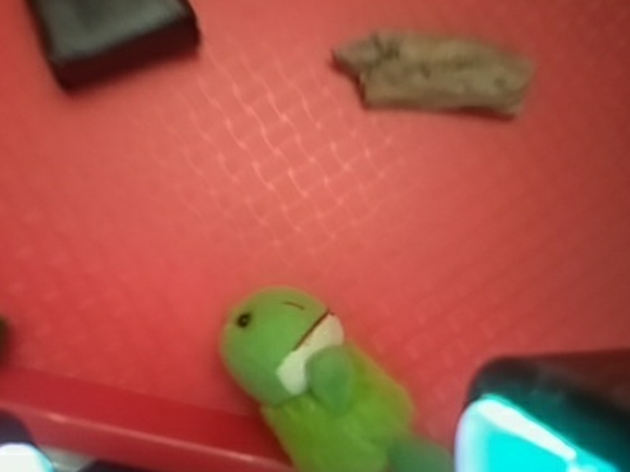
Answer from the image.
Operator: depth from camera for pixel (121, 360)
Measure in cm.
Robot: Depth: 17.1 cm.
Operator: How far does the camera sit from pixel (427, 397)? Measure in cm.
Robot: Estimated at 18.3 cm.
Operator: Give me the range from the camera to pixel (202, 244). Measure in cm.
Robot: Its depth is about 17.8 cm.
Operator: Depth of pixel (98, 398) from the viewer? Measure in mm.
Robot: Approximately 163 mm.
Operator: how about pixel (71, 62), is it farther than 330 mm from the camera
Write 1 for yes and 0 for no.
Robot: 0
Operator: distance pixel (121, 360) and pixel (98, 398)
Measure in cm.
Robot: 1.4 cm
